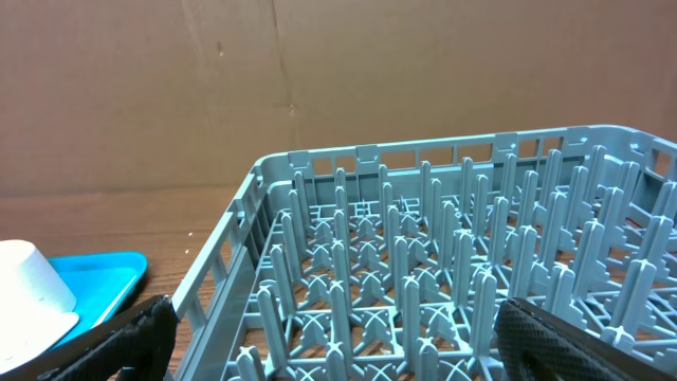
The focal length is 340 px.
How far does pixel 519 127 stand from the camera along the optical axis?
568 millimetres

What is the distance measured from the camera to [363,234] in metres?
0.360

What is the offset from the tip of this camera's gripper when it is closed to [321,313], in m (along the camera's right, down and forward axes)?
(-0.013, 0.077, 0.212)

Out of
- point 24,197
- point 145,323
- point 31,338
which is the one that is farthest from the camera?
point 24,197

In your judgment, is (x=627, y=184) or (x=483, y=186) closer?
(x=627, y=184)

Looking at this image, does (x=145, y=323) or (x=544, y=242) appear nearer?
(x=145, y=323)

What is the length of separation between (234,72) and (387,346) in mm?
483

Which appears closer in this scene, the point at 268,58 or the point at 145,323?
the point at 145,323

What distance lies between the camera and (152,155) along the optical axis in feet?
2.147

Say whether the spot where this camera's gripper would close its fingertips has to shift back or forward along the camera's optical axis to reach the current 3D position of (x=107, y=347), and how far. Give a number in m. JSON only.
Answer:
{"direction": "back", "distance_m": 0.027}

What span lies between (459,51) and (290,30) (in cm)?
26.5

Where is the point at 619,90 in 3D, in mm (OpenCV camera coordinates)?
(444, -154, 531)

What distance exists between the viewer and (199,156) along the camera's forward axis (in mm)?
646

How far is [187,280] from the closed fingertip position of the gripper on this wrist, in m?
0.181

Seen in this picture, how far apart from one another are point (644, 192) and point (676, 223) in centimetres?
4.4

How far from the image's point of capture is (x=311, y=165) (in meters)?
0.366

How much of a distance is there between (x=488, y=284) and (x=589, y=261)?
0.288ft

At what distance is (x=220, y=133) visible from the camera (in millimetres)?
621

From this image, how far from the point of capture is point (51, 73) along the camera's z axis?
0.604 meters

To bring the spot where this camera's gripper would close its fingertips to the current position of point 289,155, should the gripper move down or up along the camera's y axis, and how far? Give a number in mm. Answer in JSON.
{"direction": "up", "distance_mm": 70}

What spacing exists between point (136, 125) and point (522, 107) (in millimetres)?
675

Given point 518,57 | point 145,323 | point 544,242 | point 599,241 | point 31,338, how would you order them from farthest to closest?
point 518,57
point 31,338
point 544,242
point 599,241
point 145,323

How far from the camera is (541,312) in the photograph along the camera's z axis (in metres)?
0.079

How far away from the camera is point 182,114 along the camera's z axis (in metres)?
0.613

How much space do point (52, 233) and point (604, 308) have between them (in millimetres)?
737

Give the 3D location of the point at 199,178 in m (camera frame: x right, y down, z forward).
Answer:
(-0.264, -0.021, 0.666)

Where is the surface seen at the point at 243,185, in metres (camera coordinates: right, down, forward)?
(-0.083, -0.003, 0.311)
